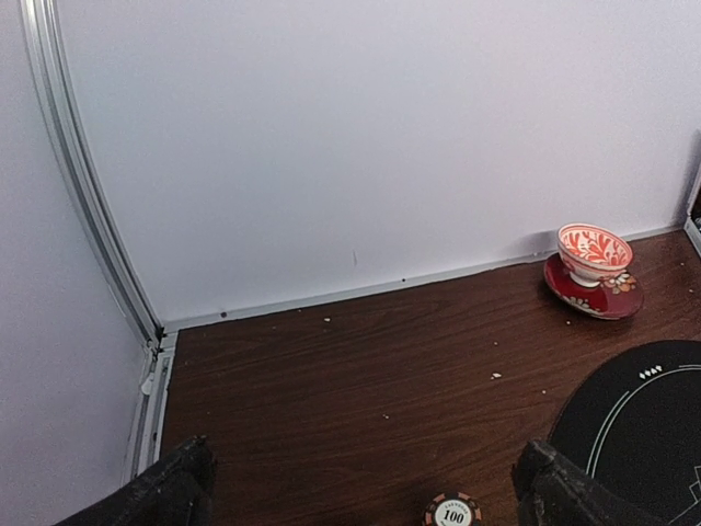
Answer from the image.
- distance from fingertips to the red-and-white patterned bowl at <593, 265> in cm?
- About 43.8 cm.
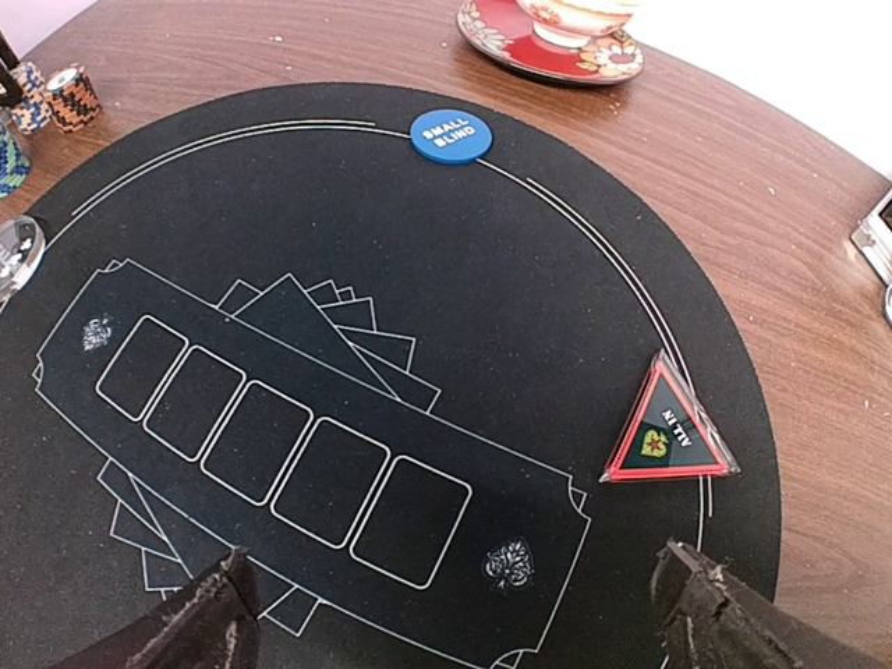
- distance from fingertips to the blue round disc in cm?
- About 24.3 cm.
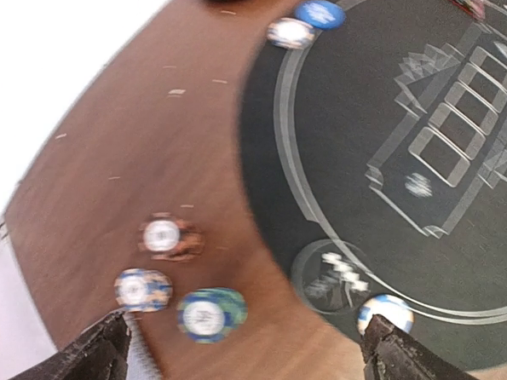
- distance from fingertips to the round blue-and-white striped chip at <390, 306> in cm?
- About 15.7 cm.
